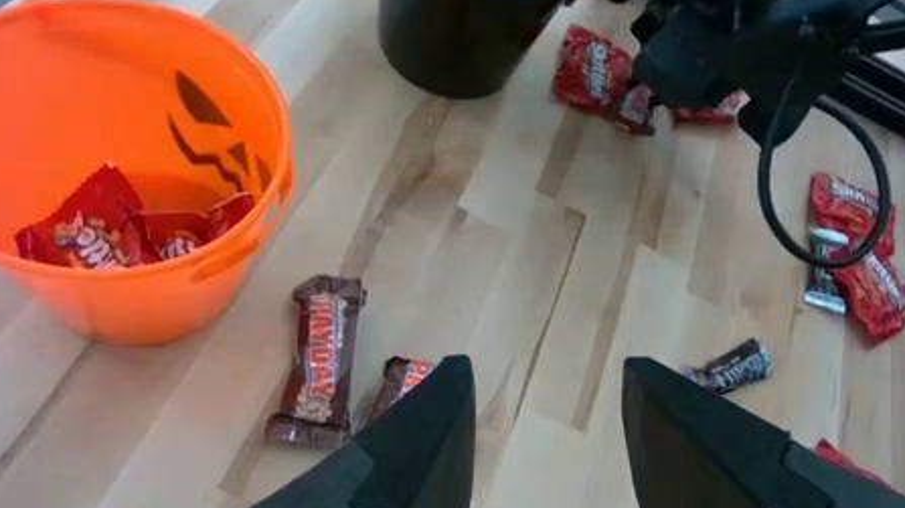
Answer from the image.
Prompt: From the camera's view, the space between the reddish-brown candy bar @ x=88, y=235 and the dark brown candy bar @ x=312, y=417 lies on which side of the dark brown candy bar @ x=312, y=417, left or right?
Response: Left.

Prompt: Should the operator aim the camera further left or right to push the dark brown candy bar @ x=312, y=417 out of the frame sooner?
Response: Right.

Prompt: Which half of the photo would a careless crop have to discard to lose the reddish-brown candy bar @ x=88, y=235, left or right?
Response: Left.

